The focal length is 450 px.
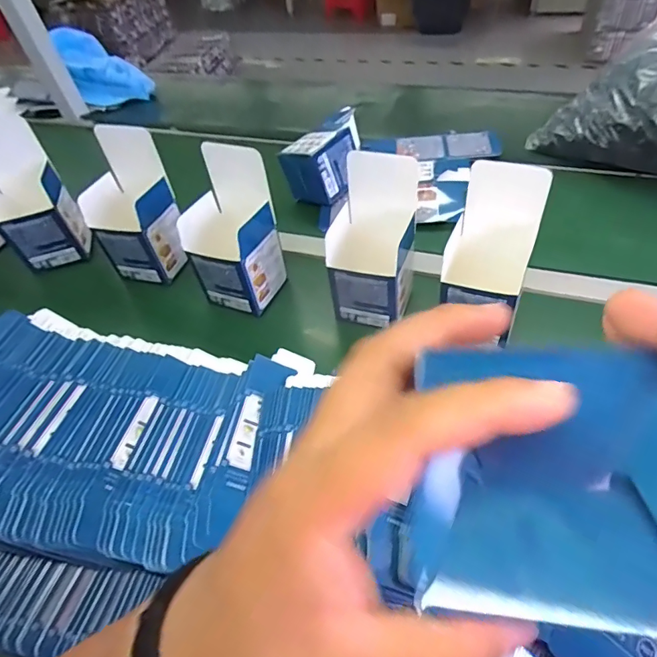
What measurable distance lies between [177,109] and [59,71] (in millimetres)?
231

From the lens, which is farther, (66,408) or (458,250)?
(458,250)

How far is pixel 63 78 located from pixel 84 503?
1.003m

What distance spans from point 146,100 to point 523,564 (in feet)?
4.123

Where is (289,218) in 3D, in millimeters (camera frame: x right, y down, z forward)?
(-61, -178, 744)

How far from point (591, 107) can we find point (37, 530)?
33.93 inches

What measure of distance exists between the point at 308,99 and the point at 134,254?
0.629 metres

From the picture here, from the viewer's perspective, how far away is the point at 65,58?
1.059 meters

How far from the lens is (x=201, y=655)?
154mm

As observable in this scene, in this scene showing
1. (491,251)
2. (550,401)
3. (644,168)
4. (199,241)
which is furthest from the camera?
(644,168)

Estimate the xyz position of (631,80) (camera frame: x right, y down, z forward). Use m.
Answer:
(0.448, -0.366, 0.636)

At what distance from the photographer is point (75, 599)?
0.337 metres

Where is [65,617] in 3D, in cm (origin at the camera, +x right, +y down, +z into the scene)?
(-18.6, 20.6, 33.1)

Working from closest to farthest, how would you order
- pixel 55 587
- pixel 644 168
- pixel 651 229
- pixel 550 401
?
pixel 550 401 < pixel 55 587 < pixel 644 168 < pixel 651 229

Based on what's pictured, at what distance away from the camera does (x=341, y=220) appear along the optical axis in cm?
51.2

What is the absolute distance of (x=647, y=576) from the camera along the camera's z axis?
0.406ft

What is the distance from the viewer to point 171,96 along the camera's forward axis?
1.113 meters

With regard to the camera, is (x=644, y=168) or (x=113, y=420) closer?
(x=113, y=420)

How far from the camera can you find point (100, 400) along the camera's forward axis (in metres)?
0.384

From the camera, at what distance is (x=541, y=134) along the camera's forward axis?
74.9 cm

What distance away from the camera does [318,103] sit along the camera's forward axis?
1076 millimetres
